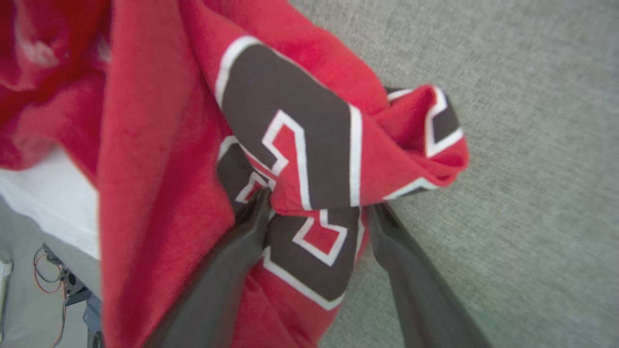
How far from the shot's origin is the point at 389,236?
7.7cm

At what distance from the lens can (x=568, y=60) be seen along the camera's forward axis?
0.07 m
